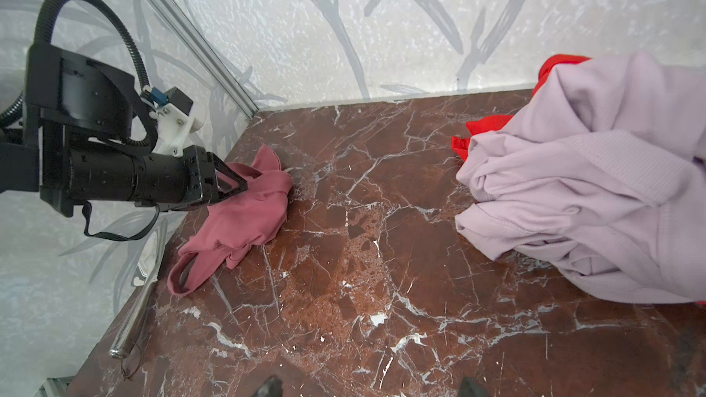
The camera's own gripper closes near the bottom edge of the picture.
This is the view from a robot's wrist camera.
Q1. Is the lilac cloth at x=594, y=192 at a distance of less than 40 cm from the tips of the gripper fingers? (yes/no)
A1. Yes

